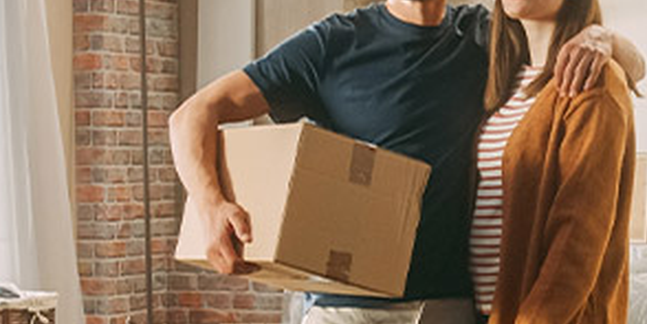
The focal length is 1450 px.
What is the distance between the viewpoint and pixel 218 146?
267cm

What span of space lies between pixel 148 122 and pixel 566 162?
3464 mm

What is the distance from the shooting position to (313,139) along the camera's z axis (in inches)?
97.7

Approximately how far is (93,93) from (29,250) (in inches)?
32.2

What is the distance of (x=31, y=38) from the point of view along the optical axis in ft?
16.6

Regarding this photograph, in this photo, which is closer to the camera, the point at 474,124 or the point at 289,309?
the point at 474,124

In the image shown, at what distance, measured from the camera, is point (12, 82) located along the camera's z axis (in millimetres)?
4973

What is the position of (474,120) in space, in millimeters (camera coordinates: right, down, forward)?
(277, -77, 2673)

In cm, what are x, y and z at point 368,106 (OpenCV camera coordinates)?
(8, -10, 268)

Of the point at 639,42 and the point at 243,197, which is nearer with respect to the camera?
the point at 243,197

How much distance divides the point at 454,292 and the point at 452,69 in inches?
16.2

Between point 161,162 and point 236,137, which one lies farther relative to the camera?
point 161,162

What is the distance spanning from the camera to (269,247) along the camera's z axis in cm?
249

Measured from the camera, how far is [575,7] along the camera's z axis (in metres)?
2.64

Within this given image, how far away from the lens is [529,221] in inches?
99.9

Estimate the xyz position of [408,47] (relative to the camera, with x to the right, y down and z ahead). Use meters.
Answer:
(0.16, -0.21, 2.69)

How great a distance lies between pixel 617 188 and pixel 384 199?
409 millimetres

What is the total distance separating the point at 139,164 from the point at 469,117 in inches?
125

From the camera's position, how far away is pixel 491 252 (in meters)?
2.61

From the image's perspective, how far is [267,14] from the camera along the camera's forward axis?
234 inches

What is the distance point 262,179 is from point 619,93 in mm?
646
